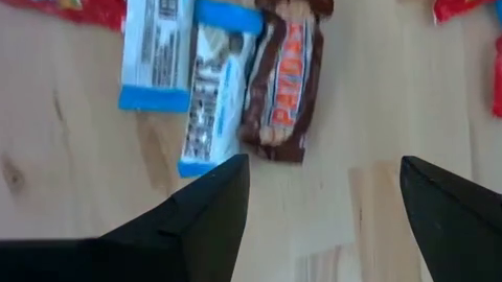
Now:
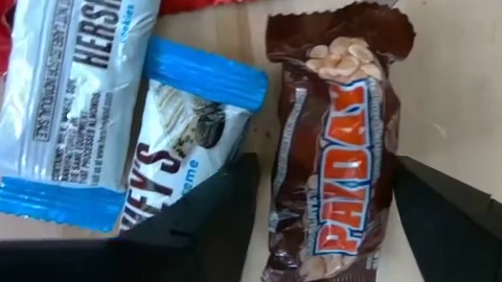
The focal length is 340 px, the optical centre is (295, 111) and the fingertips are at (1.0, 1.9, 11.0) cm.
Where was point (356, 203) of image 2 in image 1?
[295, 93]
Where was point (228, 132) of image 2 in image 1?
[245, 46]
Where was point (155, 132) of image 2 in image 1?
[205, 51]
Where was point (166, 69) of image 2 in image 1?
[206, 18]
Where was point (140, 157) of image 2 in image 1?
[198, 66]
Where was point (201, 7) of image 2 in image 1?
out of view
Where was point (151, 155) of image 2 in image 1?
[204, 63]
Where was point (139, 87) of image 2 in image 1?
[191, 30]
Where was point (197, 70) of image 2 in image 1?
[223, 17]
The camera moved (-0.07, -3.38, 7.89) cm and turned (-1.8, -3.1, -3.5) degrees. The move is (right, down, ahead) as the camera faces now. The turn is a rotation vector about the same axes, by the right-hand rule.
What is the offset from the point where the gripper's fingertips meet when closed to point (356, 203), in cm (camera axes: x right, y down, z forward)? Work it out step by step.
Match in image 1: (295, 93)
Lens distortion: small
Without the rotation = (295, 93) rotated by (1.8, 3.1, 3.5) degrees = (315, 83)
Disparity in y = 83 - 203 = -120 px
Pixels from centre = 83 - 111 = -28 px
Depth = (focal length * move down - pixels from centre * move ahead) / disparity = (340 * (-3.38) - (-28) * 7.89) / (-120) = (-1149.2 - (-220.92)) / (-120) = -928.28 / (-120) = 7.7 cm
Right of the camera = (x - centre x) * depth / focal length = (356 - 295) * 7.7 / 340 = 1.4 cm
Down from the camera = (y - centre y) * depth / focal length = (203 - 111) * 7.7 / 340 = 2.1 cm
From the fingertips = (right, down, depth) - fingertips = (1.4, 2.1, 7.7) - (1.0, 1.9, 11.0) = (0.4, 0.2, -3.3) cm
Between the fingers? maybe
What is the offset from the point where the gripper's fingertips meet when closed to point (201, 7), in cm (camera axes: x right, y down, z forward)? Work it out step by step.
Match in image 1: out of view, so can't triangulate
Depth: about 9.6 cm
Right of the camera = (x - centre x) * depth / focal length = (201 - 295) * 9.6 / 340 = -2.7 cm
Down from the camera = (y - centre y) * depth / focal length = (7 - 111) * 9.6 / 340 = -2.9 cm
From the fingertips = (right, down, depth) - fingertips = (-2.7, -2.9, 9.6) - (1.0, 1.9, 11.0) = (-3.7, -4.8, -1.4) cm
Between the fingers? no
